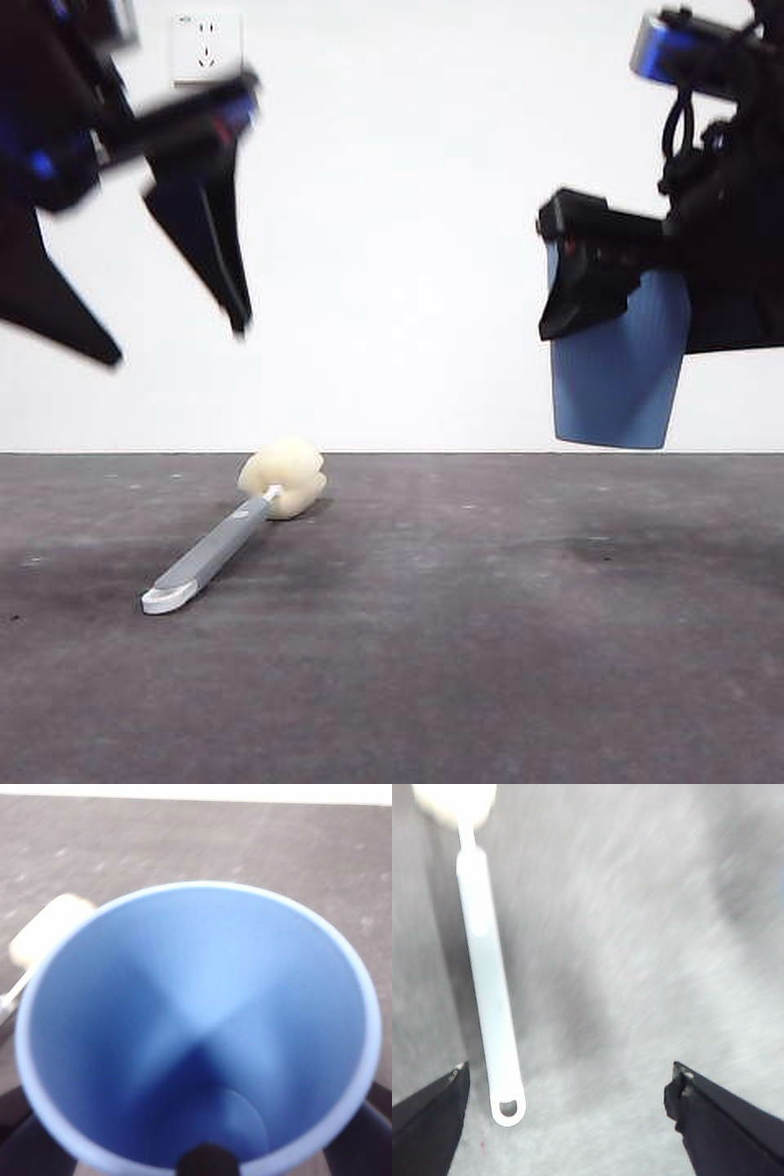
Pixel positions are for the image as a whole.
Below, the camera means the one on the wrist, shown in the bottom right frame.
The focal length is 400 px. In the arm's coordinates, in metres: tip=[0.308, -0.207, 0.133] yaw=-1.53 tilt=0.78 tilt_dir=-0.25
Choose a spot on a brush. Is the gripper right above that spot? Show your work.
Brush: pixel (486, 997)
Spot straight below the gripper: (518, 1112)
Error right in the picture ≈ -0.024 m
Error up in the picture ≈ 0.065 m
Picture right, in the arm's axes = (cos(yaw), sin(yaw)) = (cos(-1.53), sin(-1.53)) = (0.041, -0.999)
Picture up, in the arm's axes = (-sin(yaw), cos(yaw)) = (0.999, 0.041)
Move = error right × picture right + error up × picture up = -0.024 × (0.041, -0.999) + 0.065 × (0.999, 0.041) = (0.064, 0.027) m
Goal = tip + move = (0.308, -0.207) + (0.064, 0.027) = (0.372, -0.180) m
Distance to move = √(0.064² + 0.027²) = 0.069 m
Lined up (within 0.02 m)? 0.069 ≥ 0.02, so no
